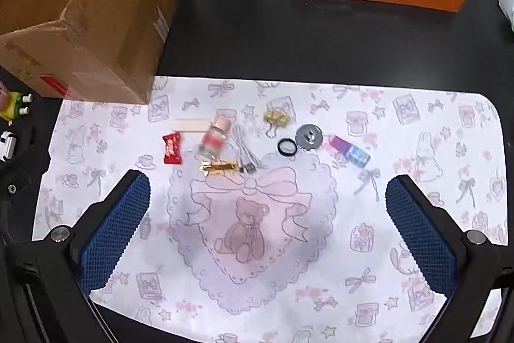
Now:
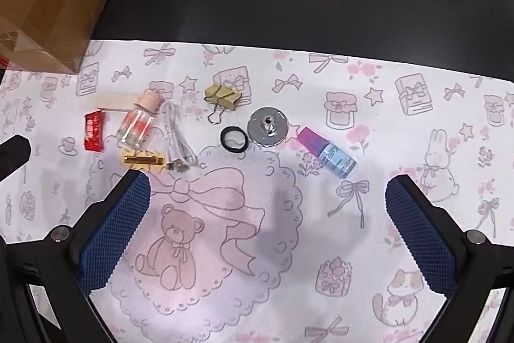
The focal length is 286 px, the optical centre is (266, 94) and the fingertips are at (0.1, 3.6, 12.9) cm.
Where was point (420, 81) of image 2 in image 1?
[410, 100]
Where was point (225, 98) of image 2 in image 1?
[279, 119]
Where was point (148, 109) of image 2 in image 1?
[222, 130]
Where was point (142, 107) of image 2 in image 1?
[218, 128]
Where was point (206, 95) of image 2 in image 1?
[265, 118]
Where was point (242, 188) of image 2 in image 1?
[294, 180]
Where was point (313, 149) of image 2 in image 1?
[341, 150]
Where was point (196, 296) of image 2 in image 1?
[264, 264]
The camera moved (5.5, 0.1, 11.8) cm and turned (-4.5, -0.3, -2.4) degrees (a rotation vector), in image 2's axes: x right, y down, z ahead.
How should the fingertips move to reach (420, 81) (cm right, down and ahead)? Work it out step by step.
Match in image 1: (410, 100)
Lens distortion: too large to triangulate
Estimated depth ≈ 26.2 cm
Right of the camera ≈ 15.8 cm
Down from the camera ≈ -1.3 cm
Offset = (right, down, depth) - fingertips = (15.8, -1.3, 26.2) - (0.1, 3.6, 12.9) = (15.7, -4.9, 13.3) cm
Between the fingers? no
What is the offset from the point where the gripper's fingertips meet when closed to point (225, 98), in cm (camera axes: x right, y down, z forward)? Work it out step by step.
Match in image 1: (279, 119)
Lens distortion: small
Corrected for the turn = (279, 119) rotated by (4.5, 0.3, 2.4) degrees = (280, 97)
Disparity in x = 280 - 225 = 55 px
Pixels from centre = 280 - 266 = 14 px
Depth = (focal length · move right - pixels from centre · move ahead) / disparity = (286 · 5.5 - 14 · 11.8) / 55 = (1573 - 165.2) / 55 = 1407.8 / 55 = 25.6 cm
Right of the camera = (x - centre x) · depth / focal length = (225 - 266) · 25.6 / 286 = -3.7 cm
Down from the camera = (y - centre y) · depth / focal length = (98 - 94) · 25.6 / 286 = 0.4 cm
Offset = (right, down, depth) - fingertips = (-3.7, 0.4, 25.6) - (0.1, 3.6, 12.9) = (-3.8, -3.2, 12.7) cm
Between the fingers? no
